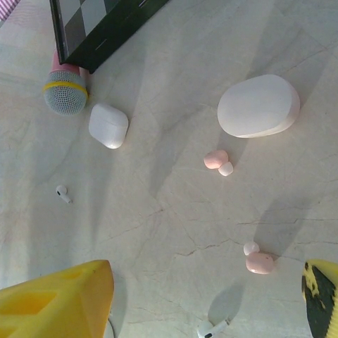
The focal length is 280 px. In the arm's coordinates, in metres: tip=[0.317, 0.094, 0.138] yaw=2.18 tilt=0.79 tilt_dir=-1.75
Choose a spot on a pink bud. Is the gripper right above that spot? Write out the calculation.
Pink bud: at (258, 262)
Going straight down, the gripper lands at: (311, 227)
Offset right in the picture ≈ -0.037 m
Offset up in the picture ≈ -0.027 m
Picture right, in the arm's axes = (cos(yaw), sin(yaw)) = (cos(2.18), sin(2.18)) = (-0.572, 0.820)
Picture up, in the arm's axes = (-sin(yaw), cos(yaw)) = (-0.820, -0.572)
Move = offset right × picture right + offset up × picture up = -0.037 × (-0.572, 0.820) + (-0.027) × (-0.820, -0.572) = (0.043, -0.015) m
New position = tip + move = (0.317, 0.094) + (0.043, -0.015) = (0.360, 0.079) m
Length of the move = √(0.043² + (-0.015)²) = 0.046 m
Lined up (within 0.02 m)? 0.046 ≥ 0.02, so no
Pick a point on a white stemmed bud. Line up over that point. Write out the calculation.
White stemmed bud: at (212, 327)
Going straight down, the gripper lands at: (311, 227)
Offset right in the picture ≈ -0.089 m
Offset up in the picture ≈ -0.095 m
Picture right, in the arm's axes = (cos(yaw), sin(yaw)) = (cos(2.18), sin(2.18)) = (-0.572, 0.820)
Picture up, in the arm's axes = (-sin(yaw), cos(yaw)) = (-0.820, -0.572)
Move = offset right × picture right + offset up × picture up = -0.089 × (-0.572, 0.820) + (-0.095) × (-0.820, -0.572) = (0.129, -0.019) m
New position = tip + move = (0.317, 0.094) + (0.129, -0.019) = (0.446, 0.075) m
Length of the move = √(0.129² + (-0.019)²) = 0.130 m
Lined up to begin with (within 0.02 m)? 0.130 ≥ 0.02, so no
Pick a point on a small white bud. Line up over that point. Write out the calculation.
Small white bud: at (63, 192)
Going straight down, the gripper lands at: (311, 227)
Offset right in the picture ≈ -0.340 m
Offset up in the picture ≈ 0.026 m
Picture right, in the arm's axes = (cos(yaw), sin(yaw)) = (cos(2.18), sin(2.18)) = (-0.572, 0.820)
Picture up, in the arm's axes = (-sin(yaw), cos(yaw)) = (-0.820, -0.572)
Move = offset right × picture right + offset up × picture up = -0.340 × (-0.572, 0.820) + 0.026 × (-0.820, -0.572) = (0.173, -0.294) m
New position = tip + move = (0.317, 0.094) + (0.173, -0.294) = (0.490, -0.200) m
Length of the move = √(0.173² + (-0.294)²) = 0.341 m
Lined up to begin with (within 0.02 m)? 0.341 ≥ 0.02, so no
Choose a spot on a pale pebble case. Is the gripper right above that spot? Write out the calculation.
Pale pebble case: at (258, 106)
Going straight down, the gripper lands at: (311, 227)
Offset right in the picture ≈ -0.024 m
Offset up in the picture ≈ 0.086 m
Picture right, in the arm's axes = (cos(yaw), sin(yaw)) = (cos(2.18), sin(2.18)) = (-0.572, 0.820)
Picture up, in the arm's axes = (-sin(yaw), cos(yaw)) = (-0.820, -0.572)
Move = offset right × picture right + offset up × picture up = -0.024 × (-0.572, 0.820) + 0.086 × (-0.820, -0.572) = (-0.057, -0.069) m
New position = tip + move = (0.317, 0.094) + (-0.057, -0.069) = (0.260, 0.025) m
Length of the move = √((-0.057)² + (-0.069)²) = 0.089 m
Lined up (within 0.02 m)? 0.089 ≥ 0.02, so no
